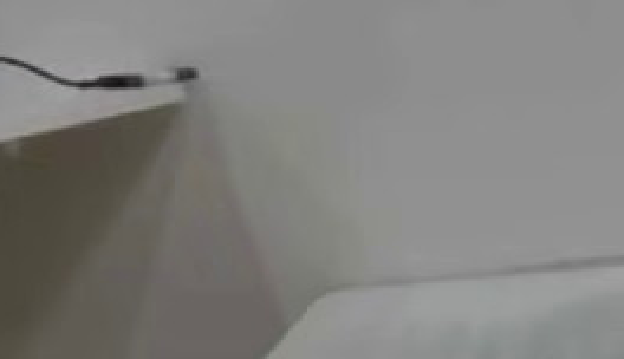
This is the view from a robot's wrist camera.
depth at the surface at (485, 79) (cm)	66.5
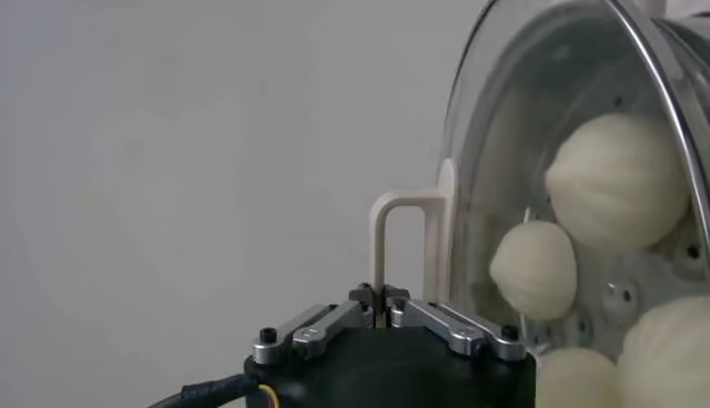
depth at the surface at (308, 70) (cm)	49.0
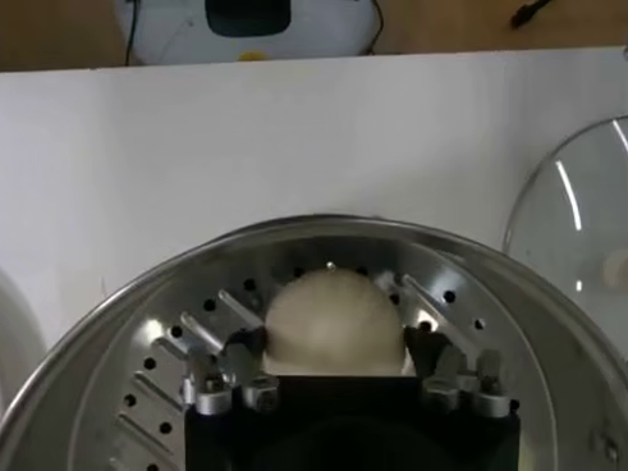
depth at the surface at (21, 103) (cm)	35.6
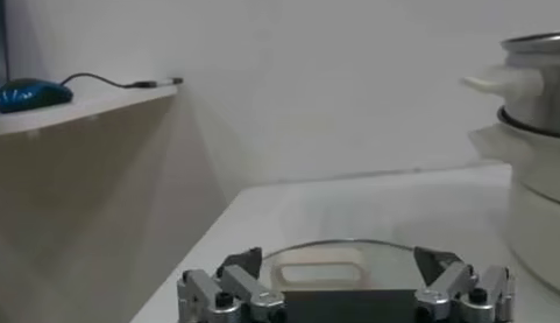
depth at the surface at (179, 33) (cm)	69.4
